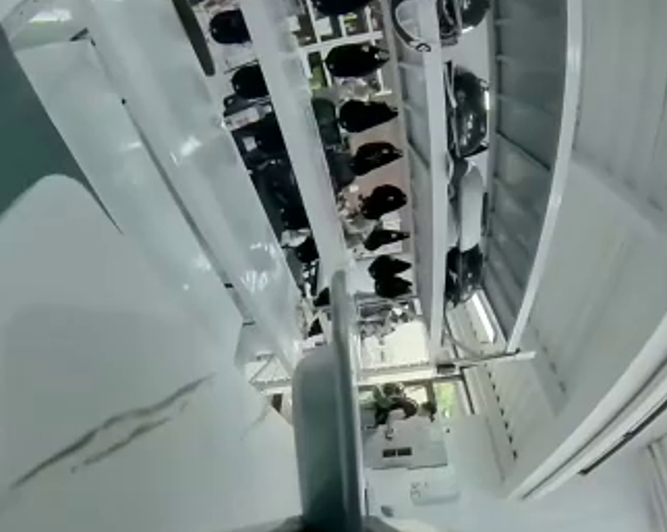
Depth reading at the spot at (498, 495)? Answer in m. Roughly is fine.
3.2
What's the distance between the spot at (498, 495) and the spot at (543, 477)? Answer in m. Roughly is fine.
0.9
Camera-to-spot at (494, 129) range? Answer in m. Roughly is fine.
1.5
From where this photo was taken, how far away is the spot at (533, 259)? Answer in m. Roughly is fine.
1.2
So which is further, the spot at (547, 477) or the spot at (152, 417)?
spot at (547, 477)
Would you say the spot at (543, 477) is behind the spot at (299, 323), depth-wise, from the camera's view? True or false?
True
